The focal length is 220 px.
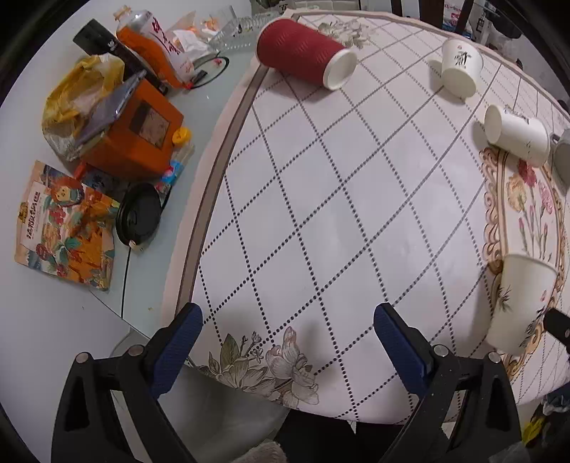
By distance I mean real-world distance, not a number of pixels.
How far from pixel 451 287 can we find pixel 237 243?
0.22 meters

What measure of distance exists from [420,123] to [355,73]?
11.5 cm

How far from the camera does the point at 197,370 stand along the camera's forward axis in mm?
208

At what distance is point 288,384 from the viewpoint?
0.605ft

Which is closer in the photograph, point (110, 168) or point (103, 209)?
point (110, 168)

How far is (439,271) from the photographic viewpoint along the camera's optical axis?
16.9 centimetres

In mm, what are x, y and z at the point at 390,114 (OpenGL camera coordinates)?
(122, 148, -203)

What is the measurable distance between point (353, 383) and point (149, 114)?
395 millimetres

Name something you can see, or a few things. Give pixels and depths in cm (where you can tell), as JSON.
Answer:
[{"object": "orange box", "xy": [135, 139], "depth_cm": 20.2}, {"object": "red ribbed cup", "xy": [302, 53], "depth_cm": 18.0}, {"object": "black lid", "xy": [139, 217], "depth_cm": 26.1}, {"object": "yellow bag", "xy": [77, 96]}]

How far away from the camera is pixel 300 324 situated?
0.19m

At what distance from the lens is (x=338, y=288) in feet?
0.62

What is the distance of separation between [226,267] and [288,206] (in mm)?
90

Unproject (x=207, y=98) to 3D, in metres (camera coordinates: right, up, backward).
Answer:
(-0.126, 0.230, -0.282)

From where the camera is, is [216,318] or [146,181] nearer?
[216,318]

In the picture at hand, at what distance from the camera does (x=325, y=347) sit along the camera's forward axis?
183mm

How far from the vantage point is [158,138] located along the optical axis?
24.2 cm

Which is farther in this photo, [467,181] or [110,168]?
[110,168]

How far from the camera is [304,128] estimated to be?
225 mm
